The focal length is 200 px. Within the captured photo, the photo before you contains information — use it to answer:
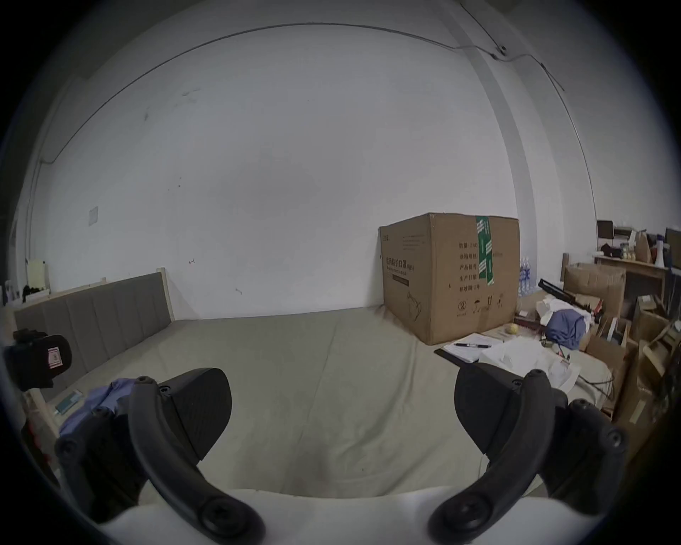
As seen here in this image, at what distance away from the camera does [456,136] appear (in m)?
1.185

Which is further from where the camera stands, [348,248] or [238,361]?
[348,248]

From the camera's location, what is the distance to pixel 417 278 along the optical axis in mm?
783

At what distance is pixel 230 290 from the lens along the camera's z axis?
1172mm

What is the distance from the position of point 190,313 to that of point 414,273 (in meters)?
1.429

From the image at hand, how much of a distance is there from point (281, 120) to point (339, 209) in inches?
29.88

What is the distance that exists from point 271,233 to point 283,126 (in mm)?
738

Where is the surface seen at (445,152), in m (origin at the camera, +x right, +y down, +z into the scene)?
(0.783, -0.898, 1.201)

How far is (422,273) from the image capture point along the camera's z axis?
735 millimetres

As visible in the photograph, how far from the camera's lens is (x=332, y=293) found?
1.253 meters

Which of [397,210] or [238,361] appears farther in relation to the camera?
[397,210]

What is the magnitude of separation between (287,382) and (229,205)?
3.571 feet

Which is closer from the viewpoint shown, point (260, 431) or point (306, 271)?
point (260, 431)

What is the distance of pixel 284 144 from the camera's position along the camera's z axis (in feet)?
3.603

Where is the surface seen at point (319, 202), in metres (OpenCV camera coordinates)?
(-0.126, -0.427, 1.177)

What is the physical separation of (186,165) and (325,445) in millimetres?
1683

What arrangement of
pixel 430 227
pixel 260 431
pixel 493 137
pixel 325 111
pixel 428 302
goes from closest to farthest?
pixel 260 431 → pixel 430 227 → pixel 428 302 → pixel 325 111 → pixel 493 137

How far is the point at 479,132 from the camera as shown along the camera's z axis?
1191mm

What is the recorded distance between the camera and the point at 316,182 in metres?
1.158

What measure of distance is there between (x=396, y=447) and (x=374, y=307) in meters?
0.957

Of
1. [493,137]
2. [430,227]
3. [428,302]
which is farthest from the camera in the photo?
[493,137]

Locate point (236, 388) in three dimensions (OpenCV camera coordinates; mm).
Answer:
(-312, 349, 493)

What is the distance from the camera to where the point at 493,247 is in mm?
676
